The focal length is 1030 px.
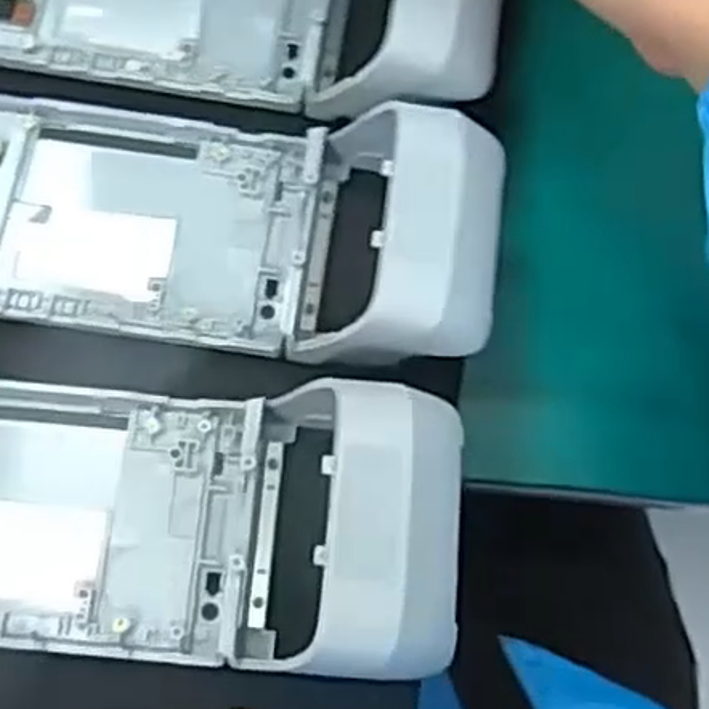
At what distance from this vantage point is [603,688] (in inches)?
16.36

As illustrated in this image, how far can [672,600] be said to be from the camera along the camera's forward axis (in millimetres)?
553

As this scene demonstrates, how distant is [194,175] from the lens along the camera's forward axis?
35.8 centimetres

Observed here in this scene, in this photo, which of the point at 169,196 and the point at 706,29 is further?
the point at 169,196

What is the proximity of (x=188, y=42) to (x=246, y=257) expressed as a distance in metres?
0.087

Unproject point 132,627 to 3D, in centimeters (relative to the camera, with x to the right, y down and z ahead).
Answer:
(-6.6, 8.1, 30.3)

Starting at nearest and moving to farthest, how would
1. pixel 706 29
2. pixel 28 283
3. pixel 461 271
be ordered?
pixel 706 29 → pixel 461 271 → pixel 28 283

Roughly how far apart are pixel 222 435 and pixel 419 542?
82 millimetres

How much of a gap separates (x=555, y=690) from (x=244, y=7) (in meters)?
0.288

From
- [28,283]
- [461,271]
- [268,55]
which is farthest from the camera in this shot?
[268,55]

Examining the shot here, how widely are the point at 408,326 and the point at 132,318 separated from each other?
0.310 feet

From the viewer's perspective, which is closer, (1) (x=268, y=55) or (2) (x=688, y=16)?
(2) (x=688, y=16)

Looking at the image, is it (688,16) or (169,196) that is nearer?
(688,16)

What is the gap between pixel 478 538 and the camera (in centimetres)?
43.5

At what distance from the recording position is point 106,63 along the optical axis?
14.48 inches

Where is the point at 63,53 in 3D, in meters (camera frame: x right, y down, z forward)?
(-0.106, -0.110, 0.368)

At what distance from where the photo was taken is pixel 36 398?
0.331m

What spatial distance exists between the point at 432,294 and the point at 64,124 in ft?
0.501

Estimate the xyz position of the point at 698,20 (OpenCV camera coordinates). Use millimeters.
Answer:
(93, -91, 279)

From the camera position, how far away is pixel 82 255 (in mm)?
346

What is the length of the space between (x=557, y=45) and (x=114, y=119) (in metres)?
0.179

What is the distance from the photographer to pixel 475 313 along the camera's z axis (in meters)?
0.314

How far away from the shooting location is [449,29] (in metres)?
0.336
